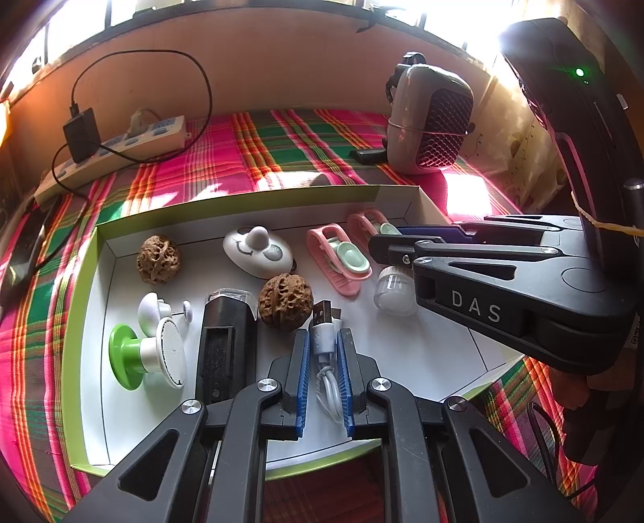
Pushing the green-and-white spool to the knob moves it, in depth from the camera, farther
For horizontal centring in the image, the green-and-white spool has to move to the right.
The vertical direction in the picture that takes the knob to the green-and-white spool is down.
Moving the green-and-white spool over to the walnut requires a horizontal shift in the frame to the right.
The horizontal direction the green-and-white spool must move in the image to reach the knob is right.
